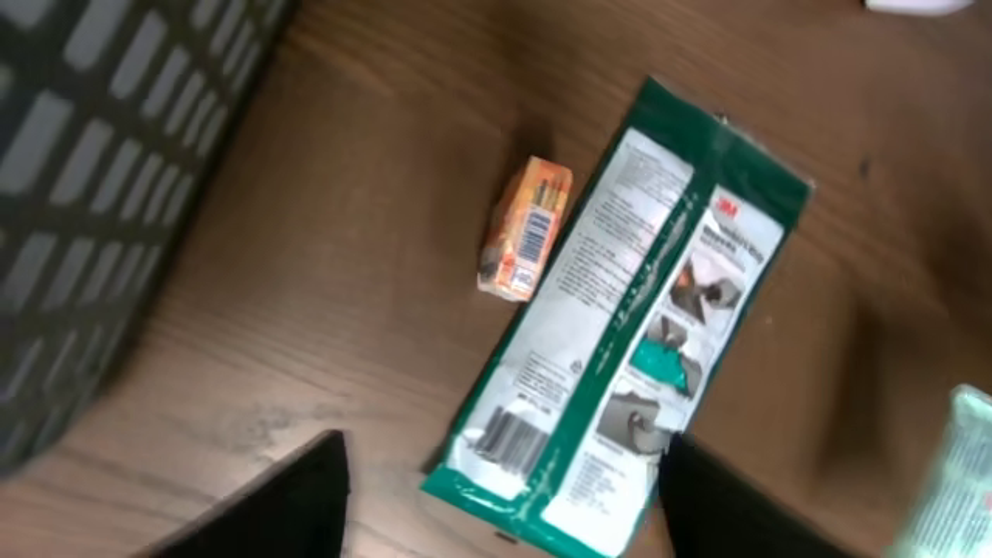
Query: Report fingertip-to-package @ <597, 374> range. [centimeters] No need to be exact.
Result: 23 centimeters.
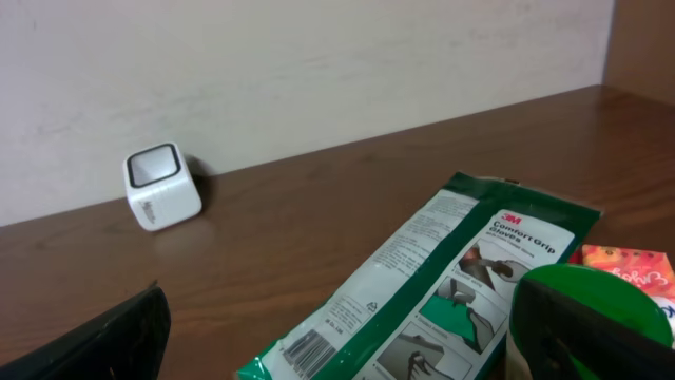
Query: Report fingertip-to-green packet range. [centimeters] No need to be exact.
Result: 18 centimeters.
